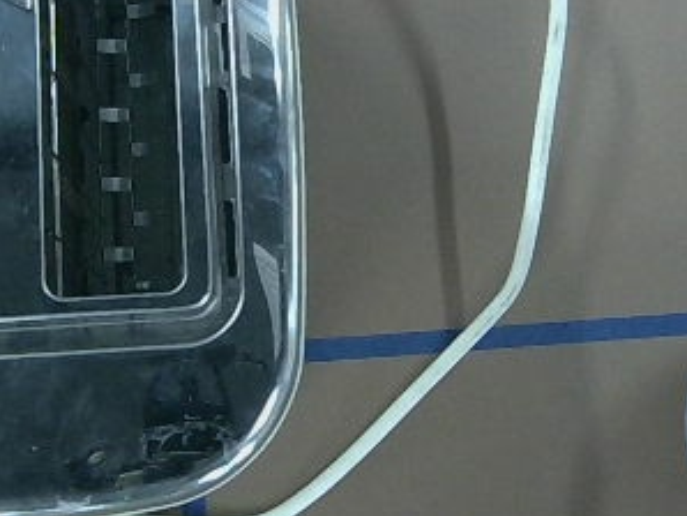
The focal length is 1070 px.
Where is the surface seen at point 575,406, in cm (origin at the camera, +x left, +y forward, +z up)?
(-10.2, 47.8, -6.6)

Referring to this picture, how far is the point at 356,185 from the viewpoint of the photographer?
480 mm

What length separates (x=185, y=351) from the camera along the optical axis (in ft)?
0.920

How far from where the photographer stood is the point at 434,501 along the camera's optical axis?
464mm

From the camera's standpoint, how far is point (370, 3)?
493mm

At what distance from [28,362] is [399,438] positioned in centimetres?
22.5

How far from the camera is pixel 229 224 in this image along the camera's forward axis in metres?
0.287

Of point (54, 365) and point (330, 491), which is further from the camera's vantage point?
point (330, 491)

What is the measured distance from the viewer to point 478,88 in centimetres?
49.3

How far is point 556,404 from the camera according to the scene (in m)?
0.477

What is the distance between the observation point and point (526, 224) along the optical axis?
1.468ft

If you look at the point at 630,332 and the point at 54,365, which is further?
the point at 630,332

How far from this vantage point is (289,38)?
0.981 ft

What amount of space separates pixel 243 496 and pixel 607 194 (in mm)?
212

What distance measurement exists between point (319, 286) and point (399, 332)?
41 mm

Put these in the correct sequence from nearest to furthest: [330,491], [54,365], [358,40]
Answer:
[54,365]
[330,491]
[358,40]

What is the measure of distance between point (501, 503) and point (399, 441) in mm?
51

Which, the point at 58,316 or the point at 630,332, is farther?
the point at 630,332

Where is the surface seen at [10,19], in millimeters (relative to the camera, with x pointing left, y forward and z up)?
(90, 287, 65)

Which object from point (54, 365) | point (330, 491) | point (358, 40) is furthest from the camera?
point (358, 40)

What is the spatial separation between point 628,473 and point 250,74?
0.278 m

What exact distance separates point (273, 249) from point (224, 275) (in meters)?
0.015

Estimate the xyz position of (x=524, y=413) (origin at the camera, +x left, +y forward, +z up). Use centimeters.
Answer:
(-7.9, 47.4, -6.8)
